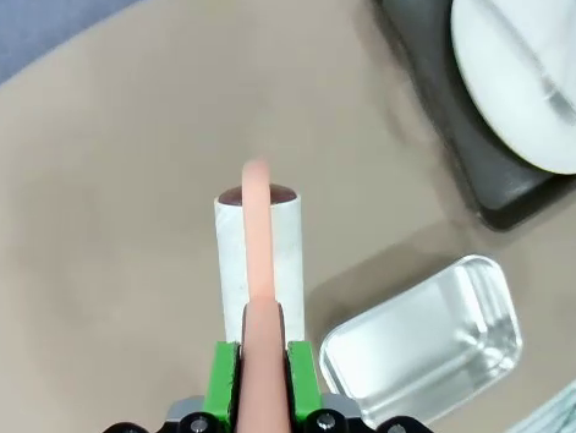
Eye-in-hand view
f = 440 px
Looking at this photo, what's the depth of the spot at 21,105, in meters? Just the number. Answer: 0.374
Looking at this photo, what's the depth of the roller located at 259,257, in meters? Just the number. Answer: 0.171
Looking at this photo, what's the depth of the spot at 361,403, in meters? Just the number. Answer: 0.413
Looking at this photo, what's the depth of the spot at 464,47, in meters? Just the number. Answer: 0.399
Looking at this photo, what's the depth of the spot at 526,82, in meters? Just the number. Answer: 0.418
